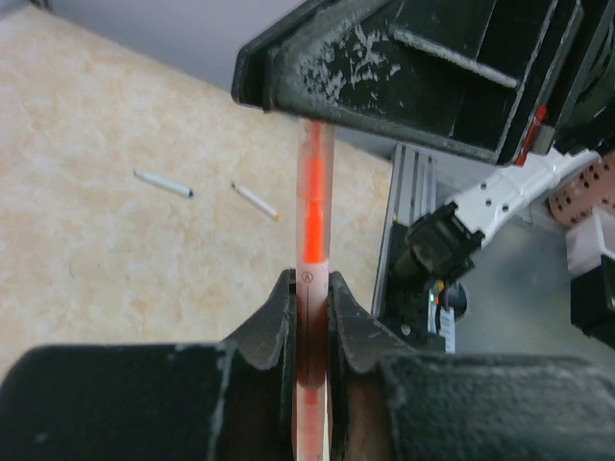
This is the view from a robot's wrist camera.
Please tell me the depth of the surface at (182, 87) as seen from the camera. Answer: 64.9 centimeters
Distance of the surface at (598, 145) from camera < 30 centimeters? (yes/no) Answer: Yes
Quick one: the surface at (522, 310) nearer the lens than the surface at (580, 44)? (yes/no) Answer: No
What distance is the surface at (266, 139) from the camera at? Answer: 64.7 centimeters
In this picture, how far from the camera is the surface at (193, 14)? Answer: 64.4 centimeters
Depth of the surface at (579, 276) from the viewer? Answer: 66.6 centimeters
